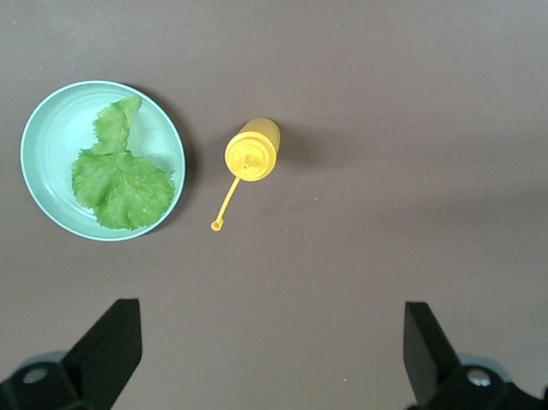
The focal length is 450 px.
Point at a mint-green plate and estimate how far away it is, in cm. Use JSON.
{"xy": [44, 119], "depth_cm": 53.9}
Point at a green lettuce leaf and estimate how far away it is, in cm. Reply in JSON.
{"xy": [118, 176], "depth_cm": 55.3}
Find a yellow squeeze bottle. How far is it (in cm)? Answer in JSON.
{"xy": [253, 151], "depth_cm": 41.1}
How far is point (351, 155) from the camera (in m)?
0.564
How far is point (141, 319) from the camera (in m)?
0.607
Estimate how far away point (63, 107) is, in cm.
54.0
